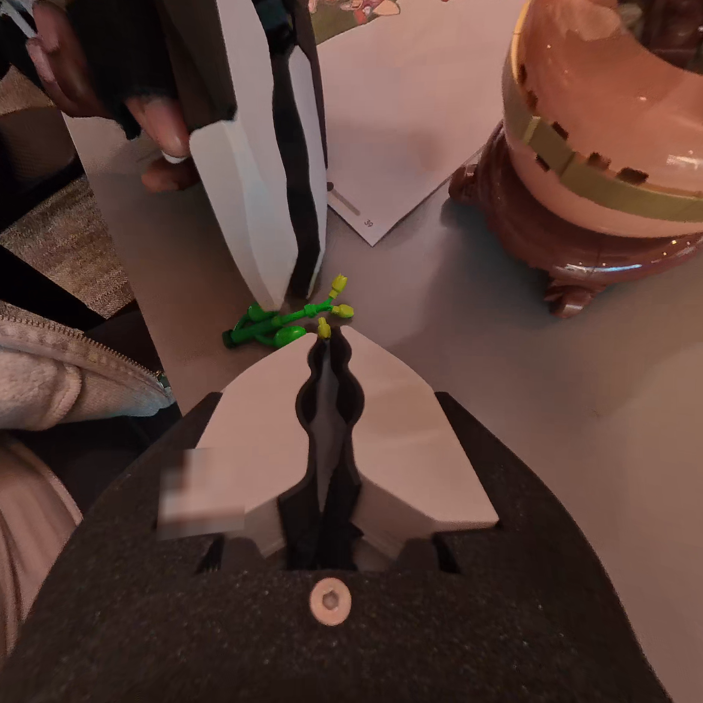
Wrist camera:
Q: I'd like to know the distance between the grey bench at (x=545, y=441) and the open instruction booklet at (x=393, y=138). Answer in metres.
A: I'd say 0.145 meters.
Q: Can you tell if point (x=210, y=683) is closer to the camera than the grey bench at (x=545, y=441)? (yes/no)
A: Yes
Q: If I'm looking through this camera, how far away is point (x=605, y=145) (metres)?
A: Somewhere near 0.078 meters.
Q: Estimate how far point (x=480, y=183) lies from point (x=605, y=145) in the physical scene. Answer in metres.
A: Straight line: 0.056 meters.
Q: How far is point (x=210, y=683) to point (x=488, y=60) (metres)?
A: Around 0.228 meters, point to point.
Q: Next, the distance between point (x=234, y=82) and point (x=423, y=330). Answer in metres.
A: It's about 0.099 meters.
